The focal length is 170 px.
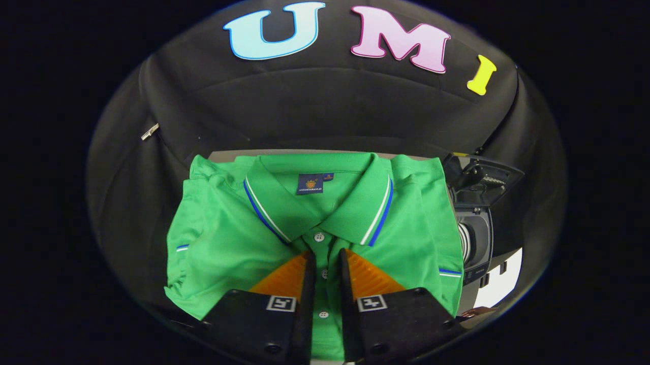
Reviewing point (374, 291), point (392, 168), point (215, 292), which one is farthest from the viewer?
point (392, 168)

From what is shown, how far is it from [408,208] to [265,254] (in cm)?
14.6

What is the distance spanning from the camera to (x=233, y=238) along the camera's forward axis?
0.451 feet

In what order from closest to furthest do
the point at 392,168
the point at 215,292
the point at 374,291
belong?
the point at 374,291 < the point at 215,292 < the point at 392,168

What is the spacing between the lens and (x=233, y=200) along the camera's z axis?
16.2 cm

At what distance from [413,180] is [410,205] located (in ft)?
0.126

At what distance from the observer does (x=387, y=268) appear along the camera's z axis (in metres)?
0.115

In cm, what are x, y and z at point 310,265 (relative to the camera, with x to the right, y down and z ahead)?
(-1.0, 6.8, 10.5)

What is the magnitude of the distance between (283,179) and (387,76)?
0.563 m

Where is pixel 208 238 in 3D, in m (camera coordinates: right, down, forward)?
(-0.122, 0.066, 0.133)

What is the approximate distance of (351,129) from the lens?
0.658m

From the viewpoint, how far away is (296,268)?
101 millimetres

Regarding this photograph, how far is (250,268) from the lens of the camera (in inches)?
4.72

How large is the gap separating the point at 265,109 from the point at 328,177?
0.551 m

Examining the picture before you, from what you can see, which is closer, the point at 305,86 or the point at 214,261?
the point at 214,261

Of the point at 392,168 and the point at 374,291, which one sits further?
the point at 392,168

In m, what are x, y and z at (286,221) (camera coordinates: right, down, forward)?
(-0.035, 0.040, 0.147)

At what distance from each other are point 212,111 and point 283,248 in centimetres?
71.4

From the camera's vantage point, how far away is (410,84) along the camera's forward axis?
45.2 cm

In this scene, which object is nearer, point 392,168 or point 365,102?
point 392,168

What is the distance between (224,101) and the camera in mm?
491

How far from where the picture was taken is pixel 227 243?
13.3 centimetres

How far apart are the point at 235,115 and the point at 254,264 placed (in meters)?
0.670
